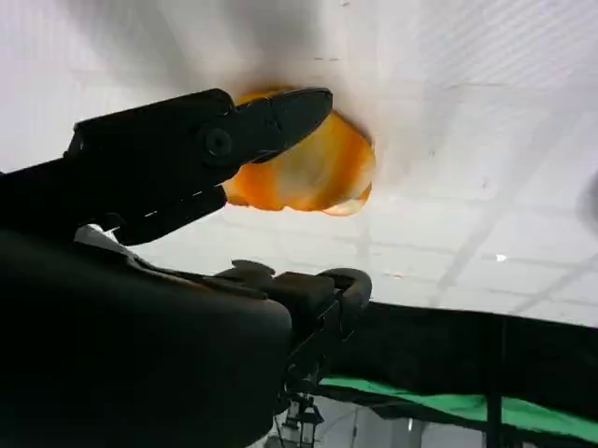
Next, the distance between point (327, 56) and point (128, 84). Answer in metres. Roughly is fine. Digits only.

0.12

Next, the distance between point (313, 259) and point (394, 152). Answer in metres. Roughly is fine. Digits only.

0.21

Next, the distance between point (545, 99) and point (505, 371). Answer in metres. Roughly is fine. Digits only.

0.68

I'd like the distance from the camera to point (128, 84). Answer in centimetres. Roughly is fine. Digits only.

20

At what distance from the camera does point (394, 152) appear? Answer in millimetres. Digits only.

209

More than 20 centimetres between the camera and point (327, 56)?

nope

